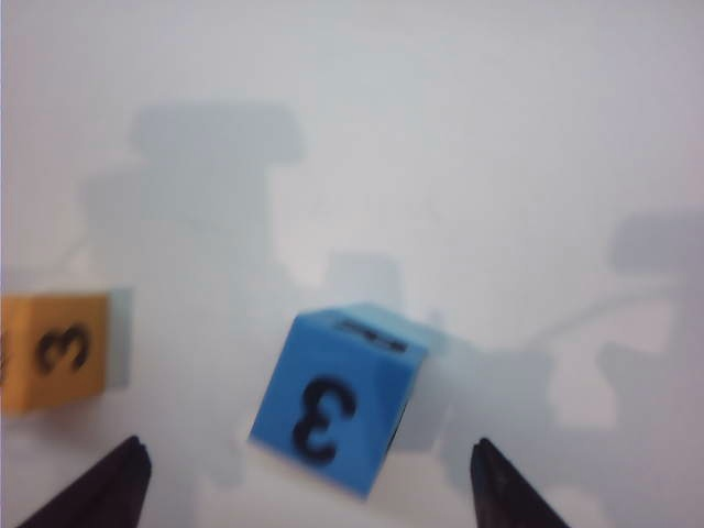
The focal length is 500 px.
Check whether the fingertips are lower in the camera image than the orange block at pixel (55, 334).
yes

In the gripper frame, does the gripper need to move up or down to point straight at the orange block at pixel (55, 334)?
down

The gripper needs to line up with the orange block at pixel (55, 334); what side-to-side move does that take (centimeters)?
left 14 centimeters

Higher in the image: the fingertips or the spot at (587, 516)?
the fingertips

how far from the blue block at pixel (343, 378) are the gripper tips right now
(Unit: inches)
~4 inches

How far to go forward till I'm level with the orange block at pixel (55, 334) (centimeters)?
~12 centimeters

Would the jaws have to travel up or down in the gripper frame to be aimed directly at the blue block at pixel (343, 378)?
down

